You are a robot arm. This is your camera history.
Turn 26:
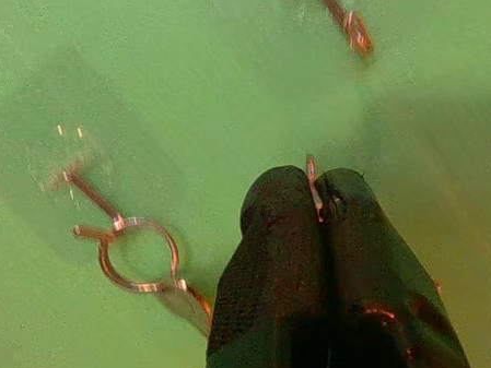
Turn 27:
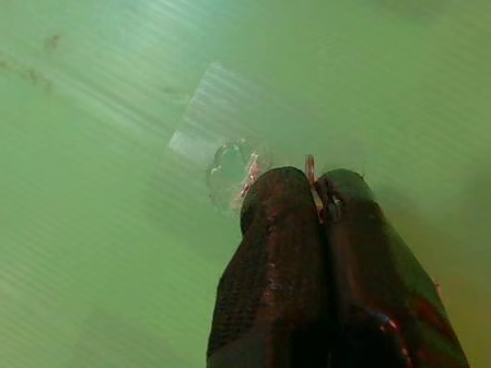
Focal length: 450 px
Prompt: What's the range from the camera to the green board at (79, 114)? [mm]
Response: 147

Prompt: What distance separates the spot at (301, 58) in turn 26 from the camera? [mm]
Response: 126

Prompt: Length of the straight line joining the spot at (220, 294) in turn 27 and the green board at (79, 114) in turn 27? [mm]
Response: 100

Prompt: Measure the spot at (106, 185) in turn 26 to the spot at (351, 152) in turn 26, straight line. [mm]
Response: 80

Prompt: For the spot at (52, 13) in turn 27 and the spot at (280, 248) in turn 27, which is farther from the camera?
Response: spot at (52, 13) in turn 27

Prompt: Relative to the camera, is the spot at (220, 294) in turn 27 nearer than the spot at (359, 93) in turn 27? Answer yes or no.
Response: Yes

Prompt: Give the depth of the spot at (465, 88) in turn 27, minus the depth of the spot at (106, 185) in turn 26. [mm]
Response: -33

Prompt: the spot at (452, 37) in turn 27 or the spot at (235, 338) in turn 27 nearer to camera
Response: spot at (235, 338) in turn 27

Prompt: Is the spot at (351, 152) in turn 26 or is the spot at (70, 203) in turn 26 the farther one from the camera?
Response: spot at (70, 203) in turn 26

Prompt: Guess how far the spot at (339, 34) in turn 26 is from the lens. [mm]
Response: 121

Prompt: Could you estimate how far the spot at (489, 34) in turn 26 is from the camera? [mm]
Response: 115

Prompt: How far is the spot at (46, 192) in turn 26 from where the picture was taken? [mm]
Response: 154

